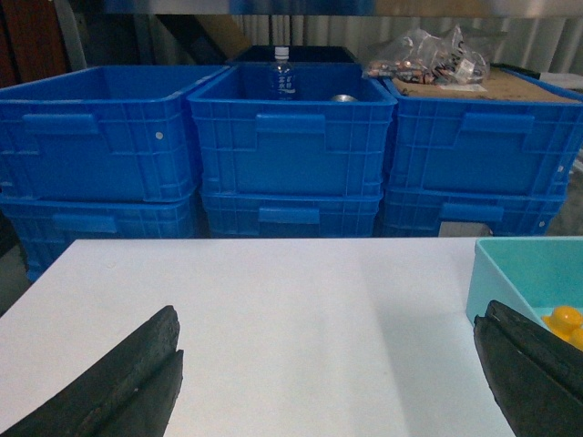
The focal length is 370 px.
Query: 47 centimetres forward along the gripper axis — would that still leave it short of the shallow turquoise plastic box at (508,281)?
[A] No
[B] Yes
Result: A
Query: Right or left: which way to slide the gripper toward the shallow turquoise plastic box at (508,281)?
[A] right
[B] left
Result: A
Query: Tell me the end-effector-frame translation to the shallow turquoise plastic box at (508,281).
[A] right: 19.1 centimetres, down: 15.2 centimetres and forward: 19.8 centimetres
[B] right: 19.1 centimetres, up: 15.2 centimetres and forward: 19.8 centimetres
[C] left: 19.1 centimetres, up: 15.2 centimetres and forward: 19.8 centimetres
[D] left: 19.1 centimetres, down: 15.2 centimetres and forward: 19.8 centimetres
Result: A
